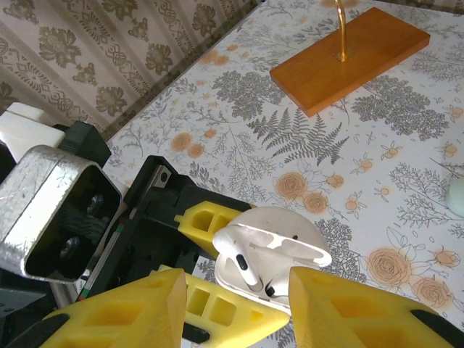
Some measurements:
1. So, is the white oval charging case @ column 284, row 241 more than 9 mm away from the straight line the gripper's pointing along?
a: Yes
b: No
a
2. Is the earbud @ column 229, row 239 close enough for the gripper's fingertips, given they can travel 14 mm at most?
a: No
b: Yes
a
